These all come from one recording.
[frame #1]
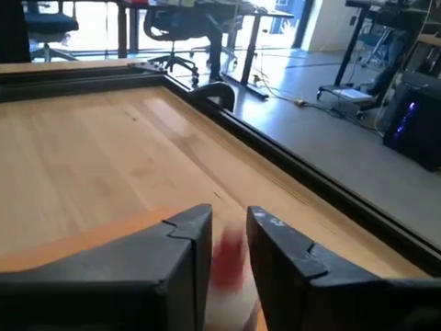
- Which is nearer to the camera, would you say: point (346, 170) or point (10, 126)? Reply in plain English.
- point (10, 126)
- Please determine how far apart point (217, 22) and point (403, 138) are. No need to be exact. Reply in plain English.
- ~2.0 metres
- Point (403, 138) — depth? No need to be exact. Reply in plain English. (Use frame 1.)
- Approximately 2.5 metres.
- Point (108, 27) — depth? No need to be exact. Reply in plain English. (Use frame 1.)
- I'd say 2.9 metres.
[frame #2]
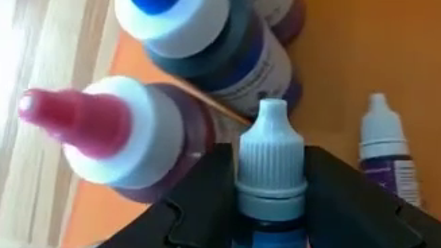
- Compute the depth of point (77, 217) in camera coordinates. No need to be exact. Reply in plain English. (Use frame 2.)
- Close to 0.2 metres.
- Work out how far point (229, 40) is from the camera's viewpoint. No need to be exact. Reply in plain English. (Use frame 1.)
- It's roughly 3.4 metres from the lens.
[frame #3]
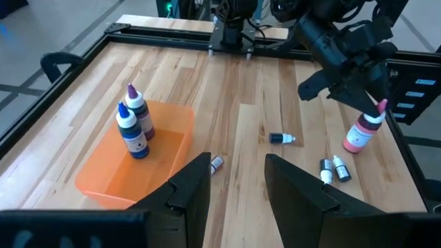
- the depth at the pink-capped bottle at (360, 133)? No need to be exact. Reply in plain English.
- Roughly 0.4 metres from the viewpoint.
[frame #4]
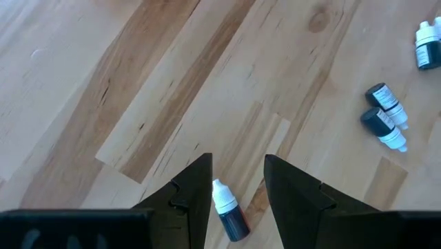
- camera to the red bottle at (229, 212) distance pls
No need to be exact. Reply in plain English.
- It's roughly 0.2 metres from the lens.
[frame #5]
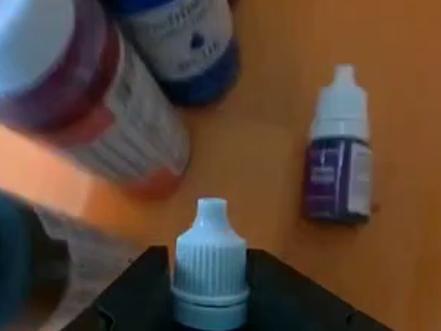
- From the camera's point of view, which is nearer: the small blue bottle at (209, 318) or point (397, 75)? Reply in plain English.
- Looks like the small blue bottle at (209, 318).
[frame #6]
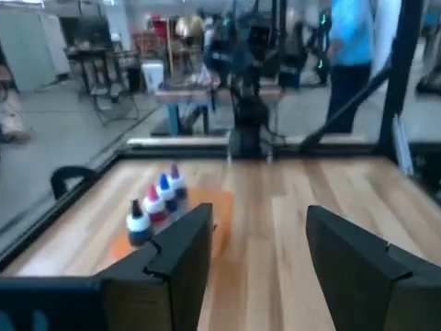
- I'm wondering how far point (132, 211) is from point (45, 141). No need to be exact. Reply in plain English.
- Straight line: 4.1 metres.
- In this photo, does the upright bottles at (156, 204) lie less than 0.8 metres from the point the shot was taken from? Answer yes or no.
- Yes.
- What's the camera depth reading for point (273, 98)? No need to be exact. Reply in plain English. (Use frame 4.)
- 0.2 metres or so.
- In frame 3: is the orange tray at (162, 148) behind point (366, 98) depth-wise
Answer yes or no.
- Yes.
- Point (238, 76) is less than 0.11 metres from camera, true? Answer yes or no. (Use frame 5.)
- No.
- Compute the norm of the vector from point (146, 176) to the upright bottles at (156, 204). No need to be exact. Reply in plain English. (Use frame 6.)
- Just about 0.3 metres.
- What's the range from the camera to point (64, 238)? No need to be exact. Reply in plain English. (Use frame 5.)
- The camera is 0.1 metres from point (64, 238).
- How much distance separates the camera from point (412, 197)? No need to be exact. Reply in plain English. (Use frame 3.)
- 0.4 metres or so.
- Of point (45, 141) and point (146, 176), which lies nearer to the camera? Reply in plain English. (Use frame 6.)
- It looks like point (146, 176) is nearer.
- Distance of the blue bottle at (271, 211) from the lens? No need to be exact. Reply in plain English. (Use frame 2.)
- Somewhere near 0.1 metres.
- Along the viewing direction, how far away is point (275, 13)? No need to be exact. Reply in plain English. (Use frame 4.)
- 0.2 metres, roughly.
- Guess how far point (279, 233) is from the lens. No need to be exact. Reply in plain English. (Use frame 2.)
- Point (279, 233) sits about 0.1 metres away.
